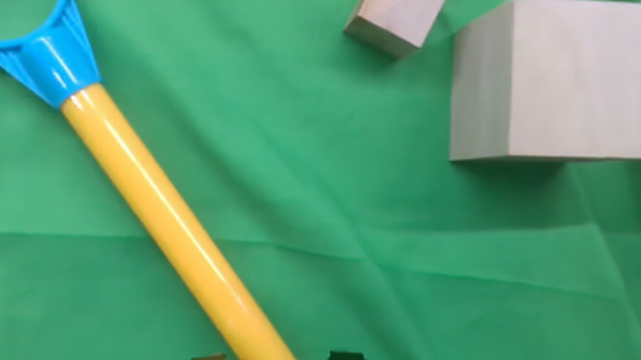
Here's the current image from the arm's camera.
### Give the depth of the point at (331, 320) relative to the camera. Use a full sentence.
Along the camera's viewing axis, the point at (331, 320) is 29 cm out.

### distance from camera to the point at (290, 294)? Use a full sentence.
Relative to the camera, the point at (290, 294) sits at a depth of 29 cm.

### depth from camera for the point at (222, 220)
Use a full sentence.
From the viewpoint of this photo, the point at (222, 220) is 29 cm away.

